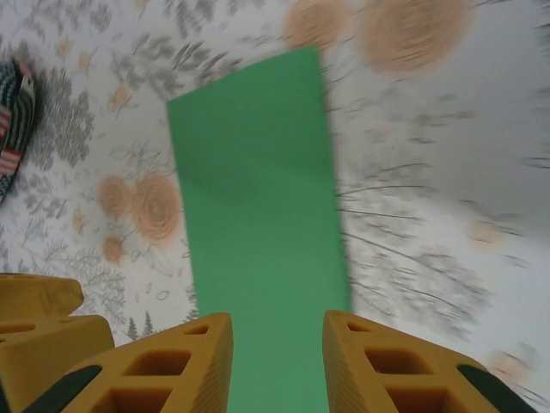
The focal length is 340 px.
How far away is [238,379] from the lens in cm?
19.7

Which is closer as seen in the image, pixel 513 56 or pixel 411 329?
pixel 513 56

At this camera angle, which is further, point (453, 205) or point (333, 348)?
point (453, 205)

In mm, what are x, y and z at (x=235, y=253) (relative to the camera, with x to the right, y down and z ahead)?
(-22, 26, 189)

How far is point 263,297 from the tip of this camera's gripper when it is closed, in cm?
9.1

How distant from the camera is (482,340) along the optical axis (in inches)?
5.23

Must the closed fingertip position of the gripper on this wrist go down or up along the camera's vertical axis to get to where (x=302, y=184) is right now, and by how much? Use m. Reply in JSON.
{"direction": "up", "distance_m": 0.044}

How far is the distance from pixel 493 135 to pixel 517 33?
0.035 meters

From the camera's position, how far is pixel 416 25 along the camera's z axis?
13.4 cm

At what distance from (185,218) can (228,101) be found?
74 millimetres

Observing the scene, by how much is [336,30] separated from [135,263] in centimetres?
19.0

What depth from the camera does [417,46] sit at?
0.441 ft

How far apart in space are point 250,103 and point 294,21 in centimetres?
4.3

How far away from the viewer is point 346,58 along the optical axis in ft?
0.488

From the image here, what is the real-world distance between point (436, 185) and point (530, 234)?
0.119ft

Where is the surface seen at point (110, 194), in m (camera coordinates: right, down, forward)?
(-0.117, -0.008, 0.239)

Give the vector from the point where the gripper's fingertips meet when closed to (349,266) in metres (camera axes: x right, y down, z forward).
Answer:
(0.034, -0.006, 0.064)

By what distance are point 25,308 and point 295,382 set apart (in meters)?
0.152

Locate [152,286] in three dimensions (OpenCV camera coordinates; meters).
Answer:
(-0.083, 0.054, 0.226)

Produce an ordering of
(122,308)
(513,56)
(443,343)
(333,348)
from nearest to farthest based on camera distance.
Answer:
(333,348) → (513,56) → (443,343) → (122,308)

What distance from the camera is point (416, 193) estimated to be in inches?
5.51

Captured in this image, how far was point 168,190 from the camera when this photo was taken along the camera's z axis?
210 mm

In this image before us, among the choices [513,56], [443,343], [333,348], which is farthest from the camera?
[443,343]

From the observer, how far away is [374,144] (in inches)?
5.76

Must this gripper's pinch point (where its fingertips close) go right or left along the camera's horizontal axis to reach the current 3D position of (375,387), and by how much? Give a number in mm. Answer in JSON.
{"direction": "right", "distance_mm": 16}

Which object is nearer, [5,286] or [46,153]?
[5,286]

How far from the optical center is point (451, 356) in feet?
0.220
